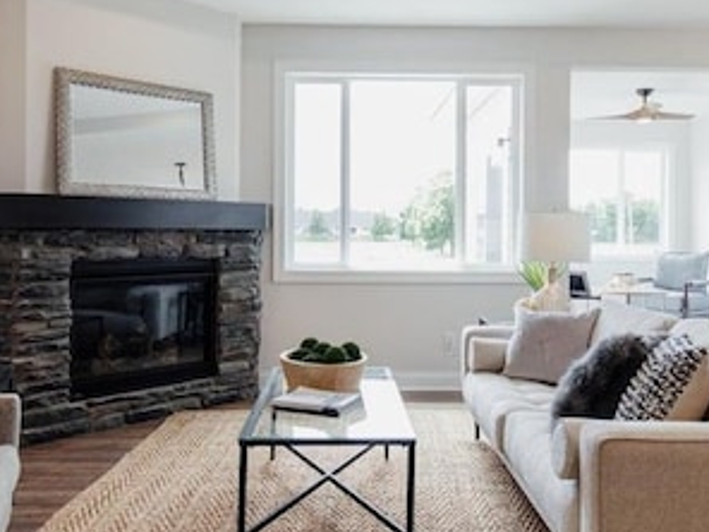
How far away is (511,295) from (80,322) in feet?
9.32

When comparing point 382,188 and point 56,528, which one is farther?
point 382,188

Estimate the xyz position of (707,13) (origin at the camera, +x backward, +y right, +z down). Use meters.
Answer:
(-4.74, 2.31, -1.66)

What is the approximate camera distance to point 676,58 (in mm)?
5143

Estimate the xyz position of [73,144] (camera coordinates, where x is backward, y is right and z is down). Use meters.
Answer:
(-4.12, -1.58, -0.69)

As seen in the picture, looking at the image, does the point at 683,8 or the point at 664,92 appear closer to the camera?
the point at 683,8

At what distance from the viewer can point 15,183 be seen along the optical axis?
3.95m

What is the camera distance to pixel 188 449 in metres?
3.78

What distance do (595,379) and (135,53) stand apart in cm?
330

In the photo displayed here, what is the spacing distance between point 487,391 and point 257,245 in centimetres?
210

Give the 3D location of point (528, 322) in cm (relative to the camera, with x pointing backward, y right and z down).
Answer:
(-369, 86, 27)

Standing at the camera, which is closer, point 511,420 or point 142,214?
point 511,420

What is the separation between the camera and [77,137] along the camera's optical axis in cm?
415

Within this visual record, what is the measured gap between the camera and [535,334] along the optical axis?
11.9ft

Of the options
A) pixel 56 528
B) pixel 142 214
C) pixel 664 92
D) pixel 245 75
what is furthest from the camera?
pixel 664 92

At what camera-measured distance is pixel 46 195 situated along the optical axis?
153 inches

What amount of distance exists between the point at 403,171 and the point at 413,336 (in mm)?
1180

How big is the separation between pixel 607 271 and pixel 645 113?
290 centimetres

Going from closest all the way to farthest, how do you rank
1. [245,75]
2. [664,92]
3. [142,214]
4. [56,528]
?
[56,528] → [142,214] → [245,75] → [664,92]

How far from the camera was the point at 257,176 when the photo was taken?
513 cm

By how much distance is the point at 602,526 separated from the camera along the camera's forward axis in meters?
1.93

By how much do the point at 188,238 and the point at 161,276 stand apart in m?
0.28

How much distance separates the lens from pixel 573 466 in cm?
204
